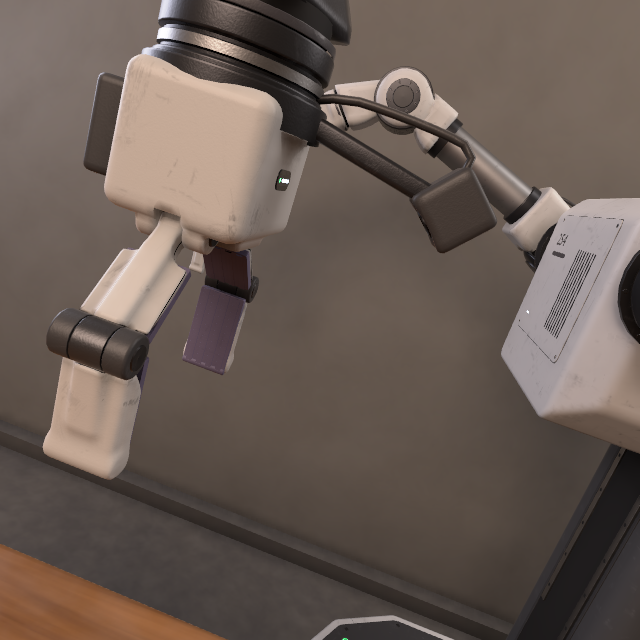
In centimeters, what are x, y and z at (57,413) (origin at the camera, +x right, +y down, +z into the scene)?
(-8.5, 3.0, 16.2)

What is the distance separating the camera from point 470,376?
1.352 metres

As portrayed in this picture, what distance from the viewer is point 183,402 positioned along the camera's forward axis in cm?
151.4

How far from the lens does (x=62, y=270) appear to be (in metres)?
1.483

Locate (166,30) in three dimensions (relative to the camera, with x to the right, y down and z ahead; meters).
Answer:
(-0.050, -0.095, 0.165)

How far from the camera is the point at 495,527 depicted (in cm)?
143.8

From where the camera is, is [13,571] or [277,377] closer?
[13,571]

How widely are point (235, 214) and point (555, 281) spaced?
0.601 meters

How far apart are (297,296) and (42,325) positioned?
80.6cm

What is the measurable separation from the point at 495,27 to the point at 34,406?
1.689 metres

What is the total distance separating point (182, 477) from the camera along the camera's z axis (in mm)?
1574

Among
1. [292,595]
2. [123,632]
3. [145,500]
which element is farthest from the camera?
[145,500]

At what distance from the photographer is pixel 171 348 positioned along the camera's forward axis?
1481 millimetres

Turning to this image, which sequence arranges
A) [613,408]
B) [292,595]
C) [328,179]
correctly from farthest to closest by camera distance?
[292,595] > [328,179] > [613,408]

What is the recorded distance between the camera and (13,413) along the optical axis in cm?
162.6

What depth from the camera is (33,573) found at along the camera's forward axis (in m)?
0.353

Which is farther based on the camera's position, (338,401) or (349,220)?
(338,401)

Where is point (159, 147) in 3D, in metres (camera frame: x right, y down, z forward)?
(-0.052, -0.056, 0.162)

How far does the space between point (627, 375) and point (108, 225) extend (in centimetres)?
133.9

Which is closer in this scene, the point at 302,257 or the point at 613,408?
the point at 613,408

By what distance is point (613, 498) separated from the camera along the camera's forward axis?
0.707m

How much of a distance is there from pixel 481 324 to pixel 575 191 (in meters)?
0.390

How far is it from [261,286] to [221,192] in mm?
1239
